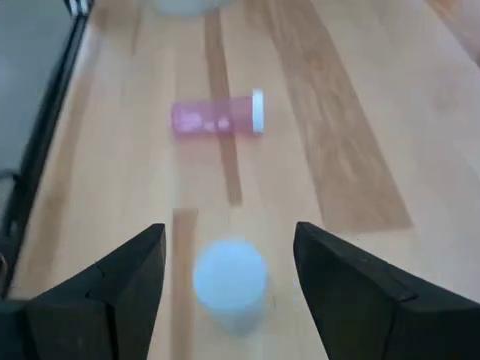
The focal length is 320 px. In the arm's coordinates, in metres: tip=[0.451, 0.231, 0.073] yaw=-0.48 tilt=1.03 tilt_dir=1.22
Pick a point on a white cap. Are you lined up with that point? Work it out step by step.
White cap: pixel (229, 280)
Going straight down, the gripper lands at: (234, 251)
Gap right in the picture ≈ -0.003 m
Gap up in the picture ≈ -0.010 m
Picture right, in the arm's axes = (cos(yaw), sin(yaw)) = (cos(-0.48), sin(-0.48)) = (0.887, -0.462)
Picture up, in the arm's axes = (-sin(yaw), cos(yaw)) = (0.462, 0.887)
Move = gap right × picture right + gap up × picture up = -0.003 × (0.887, -0.462) + (-0.010) × (0.462, 0.887) = (-0.007, -0.007) m
New position = tip + move = (0.451, 0.231) + (-0.007, -0.007) = (0.444, 0.224) m
Length of the move = √((-0.007)² + (-0.007)²) = 0.010 m
Lined up (within 0.02 m)? 0.010 < 0.02, so yes
